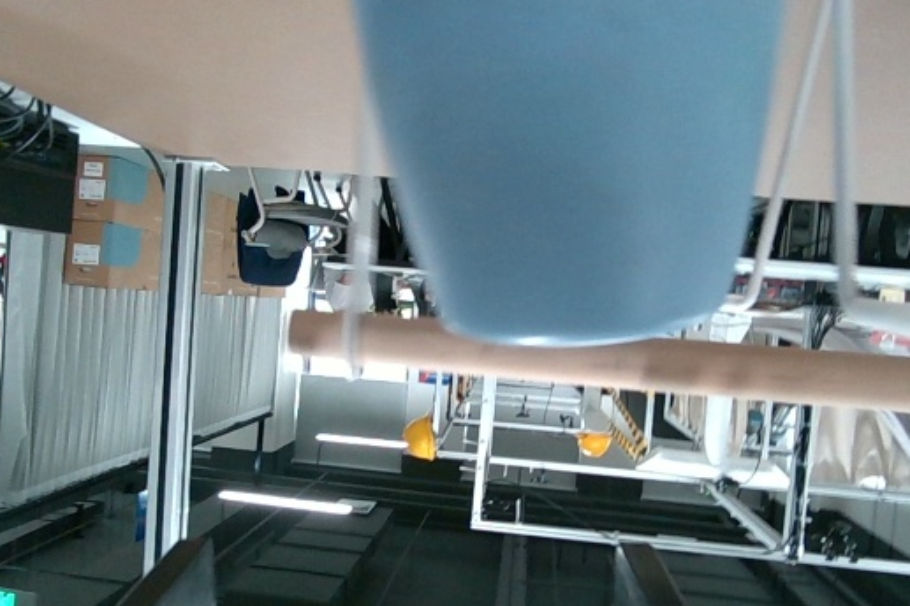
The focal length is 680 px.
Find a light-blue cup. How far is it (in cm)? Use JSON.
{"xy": [567, 48], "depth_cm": 9.8}
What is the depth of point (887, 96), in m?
0.450
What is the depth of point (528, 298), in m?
0.118
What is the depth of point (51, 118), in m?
0.694
